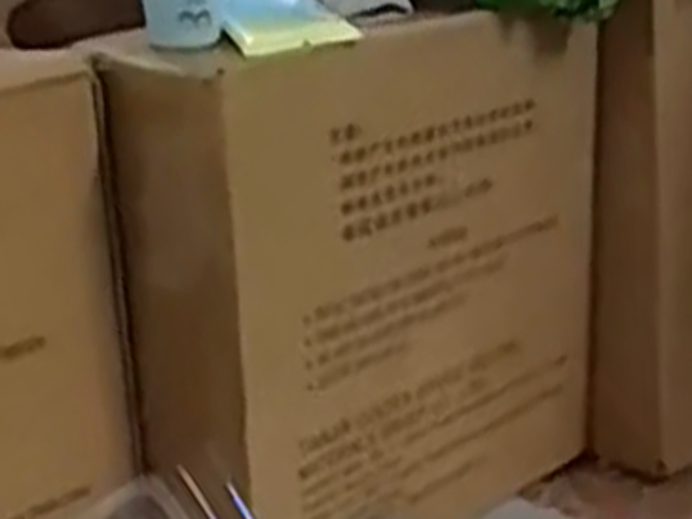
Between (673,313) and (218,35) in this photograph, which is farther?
(673,313)

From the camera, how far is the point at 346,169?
674 mm

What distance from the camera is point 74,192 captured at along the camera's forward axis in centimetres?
64.1

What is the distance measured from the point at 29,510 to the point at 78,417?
4.6 cm

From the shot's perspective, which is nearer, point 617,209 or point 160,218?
point 160,218

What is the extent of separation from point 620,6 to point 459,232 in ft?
0.501

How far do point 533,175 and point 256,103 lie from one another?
8.40 inches

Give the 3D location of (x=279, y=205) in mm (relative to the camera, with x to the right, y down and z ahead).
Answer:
(-29, -23, 641)

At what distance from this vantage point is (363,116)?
0.681 m

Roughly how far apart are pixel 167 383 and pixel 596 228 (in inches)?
10.99

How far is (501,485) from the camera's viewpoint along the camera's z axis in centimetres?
82.4

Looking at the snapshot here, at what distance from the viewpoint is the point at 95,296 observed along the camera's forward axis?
0.662 meters

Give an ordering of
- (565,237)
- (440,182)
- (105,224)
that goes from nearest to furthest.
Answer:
(105,224) → (440,182) → (565,237)

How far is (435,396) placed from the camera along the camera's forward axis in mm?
761

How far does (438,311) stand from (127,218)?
6.91 inches

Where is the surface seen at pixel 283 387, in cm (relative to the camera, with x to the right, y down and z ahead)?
(-2.8, 5.7, 66.2)

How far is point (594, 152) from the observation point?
81.7 cm

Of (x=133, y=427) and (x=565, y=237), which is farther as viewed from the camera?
(x=565, y=237)

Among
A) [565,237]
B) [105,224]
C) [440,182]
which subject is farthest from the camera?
[565,237]

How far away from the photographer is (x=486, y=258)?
0.770 m

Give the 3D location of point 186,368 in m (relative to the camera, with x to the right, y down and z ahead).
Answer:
(-0.073, 0.050, 0.680)

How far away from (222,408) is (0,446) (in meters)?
0.098

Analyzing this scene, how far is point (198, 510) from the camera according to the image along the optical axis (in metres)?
0.679
